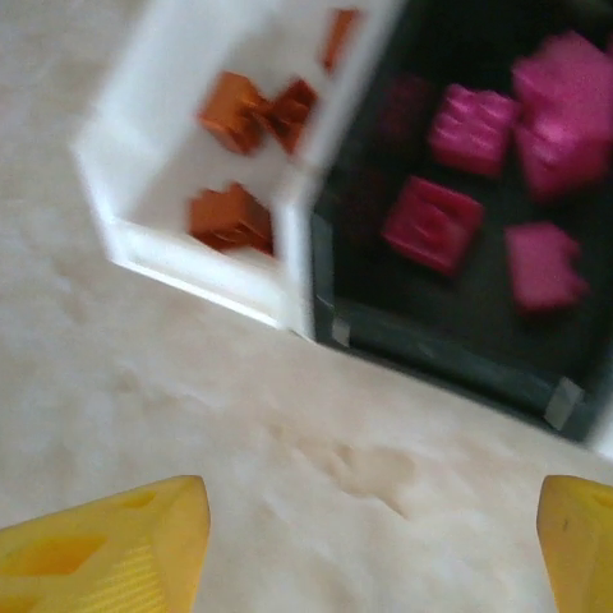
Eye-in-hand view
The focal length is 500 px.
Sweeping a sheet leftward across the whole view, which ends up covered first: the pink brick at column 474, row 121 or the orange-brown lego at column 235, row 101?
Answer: the pink brick
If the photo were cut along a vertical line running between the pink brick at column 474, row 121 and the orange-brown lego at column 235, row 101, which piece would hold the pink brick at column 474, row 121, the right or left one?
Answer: right
